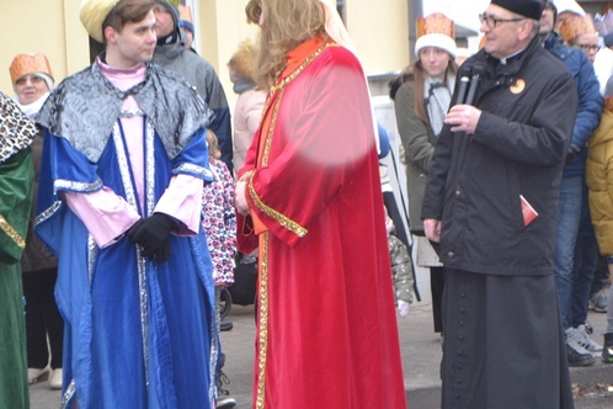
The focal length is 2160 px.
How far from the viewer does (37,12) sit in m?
17.0

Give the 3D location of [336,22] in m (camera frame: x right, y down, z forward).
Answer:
(0.11, -0.69, 8.24)

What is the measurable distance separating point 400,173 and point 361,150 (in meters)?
9.76

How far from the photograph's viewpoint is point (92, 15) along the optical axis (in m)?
9.54

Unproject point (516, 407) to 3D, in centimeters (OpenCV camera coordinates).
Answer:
(93, 90, 958)

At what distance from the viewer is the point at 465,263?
968 centimetres

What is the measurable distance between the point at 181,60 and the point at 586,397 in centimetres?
317

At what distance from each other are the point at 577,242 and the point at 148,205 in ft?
18.4

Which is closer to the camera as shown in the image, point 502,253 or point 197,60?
point 502,253

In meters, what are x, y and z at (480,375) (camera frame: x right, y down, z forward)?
(0.78, 0.77, 9.74)

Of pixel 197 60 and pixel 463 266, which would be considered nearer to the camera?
pixel 463 266

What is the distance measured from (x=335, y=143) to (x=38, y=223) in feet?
7.17

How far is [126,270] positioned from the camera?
9426 millimetres

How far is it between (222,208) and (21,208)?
326 centimetres

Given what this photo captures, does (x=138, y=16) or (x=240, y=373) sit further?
(x=240, y=373)

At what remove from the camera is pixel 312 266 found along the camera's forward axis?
8.05m

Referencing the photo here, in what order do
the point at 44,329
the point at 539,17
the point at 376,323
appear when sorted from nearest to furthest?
the point at 376,323 < the point at 539,17 < the point at 44,329

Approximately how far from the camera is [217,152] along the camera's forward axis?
1260 centimetres

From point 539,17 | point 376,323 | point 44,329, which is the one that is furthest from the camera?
point 44,329

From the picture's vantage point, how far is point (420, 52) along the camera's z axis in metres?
13.7

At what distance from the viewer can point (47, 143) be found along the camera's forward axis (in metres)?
9.47

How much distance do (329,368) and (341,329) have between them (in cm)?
15

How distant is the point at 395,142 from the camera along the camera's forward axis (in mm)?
17640
